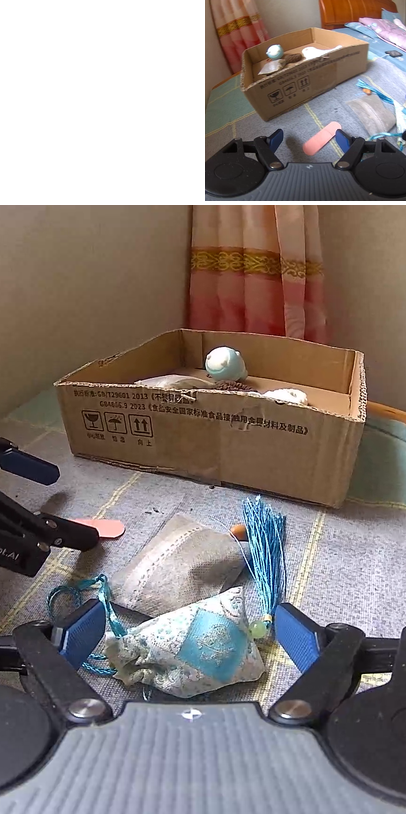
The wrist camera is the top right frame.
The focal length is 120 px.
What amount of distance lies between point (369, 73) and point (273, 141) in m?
0.251

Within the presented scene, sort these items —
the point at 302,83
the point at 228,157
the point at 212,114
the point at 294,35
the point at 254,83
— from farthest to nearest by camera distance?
the point at 294,35, the point at 212,114, the point at 302,83, the point at 254,83, the point at 228,157

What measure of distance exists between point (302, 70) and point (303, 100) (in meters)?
0.058

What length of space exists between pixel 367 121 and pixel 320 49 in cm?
27.2

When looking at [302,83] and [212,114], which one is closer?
[302,83]

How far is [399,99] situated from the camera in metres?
0.175

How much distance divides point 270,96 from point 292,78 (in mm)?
40

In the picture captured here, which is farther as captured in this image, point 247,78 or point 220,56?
point 220,56

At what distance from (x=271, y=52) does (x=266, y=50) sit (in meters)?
0.060

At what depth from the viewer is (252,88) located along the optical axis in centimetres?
13.7

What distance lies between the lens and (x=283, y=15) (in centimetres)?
87.7

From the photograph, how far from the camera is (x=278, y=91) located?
0.161 metres

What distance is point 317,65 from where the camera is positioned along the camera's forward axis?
16.7 cm

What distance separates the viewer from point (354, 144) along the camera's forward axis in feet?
0.275

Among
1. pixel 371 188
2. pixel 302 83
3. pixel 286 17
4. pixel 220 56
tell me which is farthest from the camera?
pixel 286 17

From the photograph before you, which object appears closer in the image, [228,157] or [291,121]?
[228,157]

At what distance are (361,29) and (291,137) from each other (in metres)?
1.105

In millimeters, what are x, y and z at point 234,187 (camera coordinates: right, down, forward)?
(-33, 39, 33)

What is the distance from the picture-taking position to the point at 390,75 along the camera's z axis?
8.82 inches

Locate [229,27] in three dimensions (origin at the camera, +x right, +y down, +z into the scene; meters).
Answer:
(-0.452, -0.432, 0.469)

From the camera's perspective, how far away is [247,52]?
0.985 feet

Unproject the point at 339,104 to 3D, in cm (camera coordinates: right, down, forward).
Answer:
(5.9, 0.6, 19.1)

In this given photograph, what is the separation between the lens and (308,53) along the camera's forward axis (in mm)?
283
